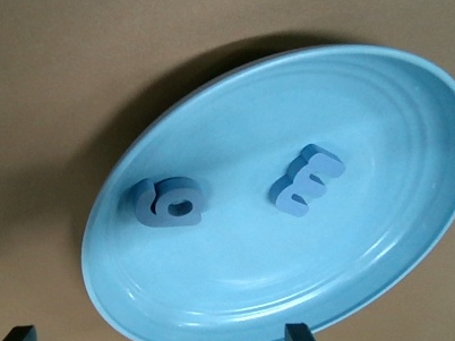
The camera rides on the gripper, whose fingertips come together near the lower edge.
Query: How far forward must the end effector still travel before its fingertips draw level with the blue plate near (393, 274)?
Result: The blue plate near (393, 274) is 92 mm ahead.
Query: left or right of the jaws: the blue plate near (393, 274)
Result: Right for the blue plate near (393, 274).
